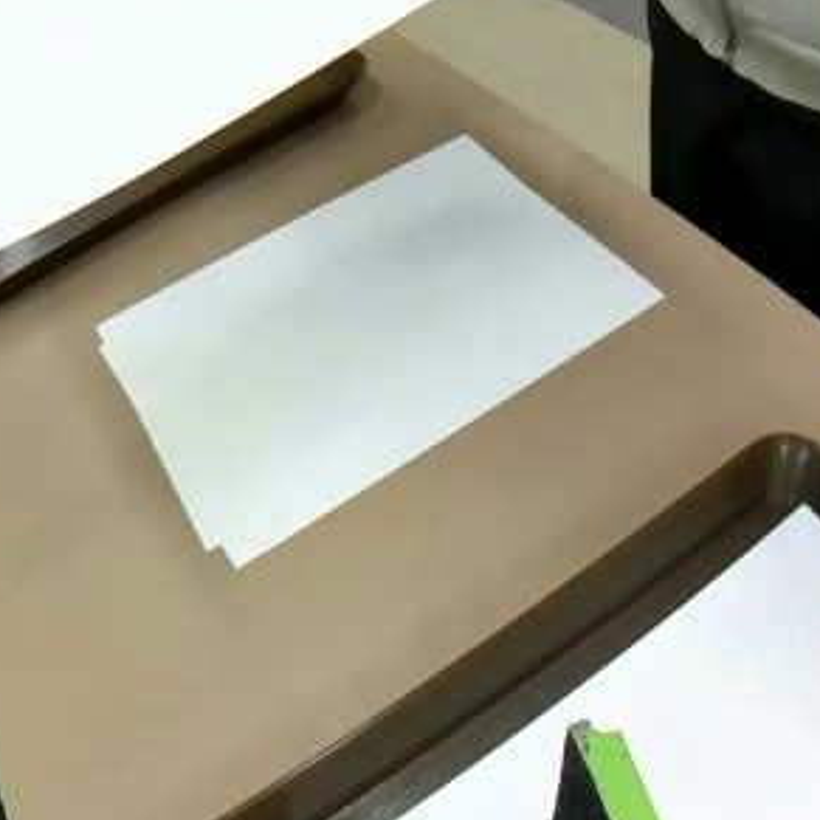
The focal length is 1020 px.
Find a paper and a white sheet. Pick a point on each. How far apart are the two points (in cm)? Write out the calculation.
Paper: at (818, 745), depth ≈ 39.6 cm
White sheet: at (322, 353), depth ≈ 61.3 cm
Offset across the image ≈ 28.6 cm
Depth offset = 61.3 - 39.6 = 21.7 cm
Total distance = √(offset across the image² + depth offset²) = √(28.6² + 21.7²) = 35.9 cm
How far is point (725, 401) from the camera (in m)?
0.516
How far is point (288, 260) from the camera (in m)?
0.669
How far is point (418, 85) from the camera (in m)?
0.747
